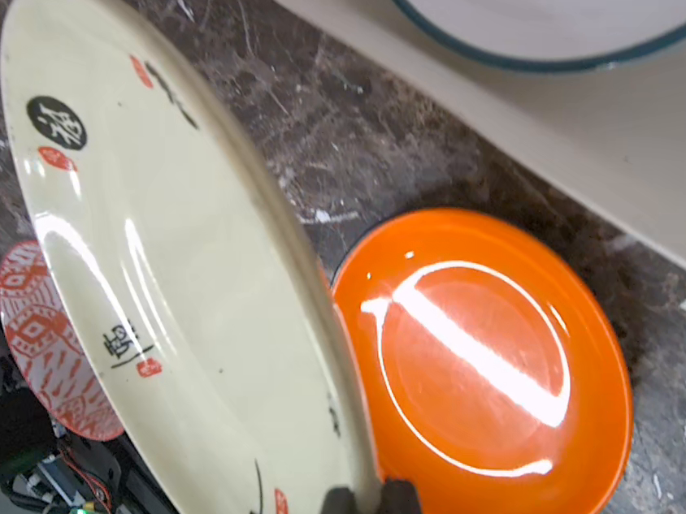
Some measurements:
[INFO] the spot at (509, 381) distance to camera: 26 cm
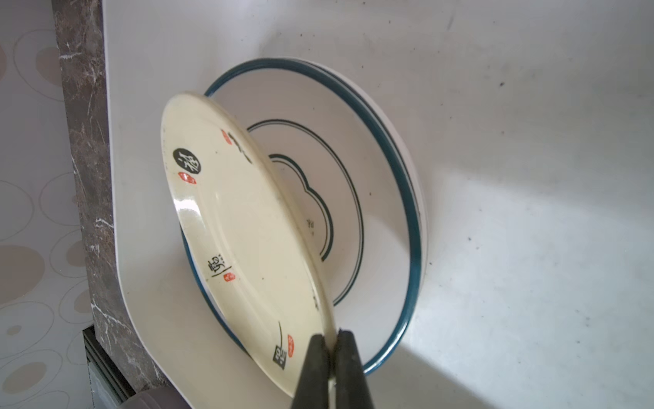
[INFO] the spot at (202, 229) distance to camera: 18 cm
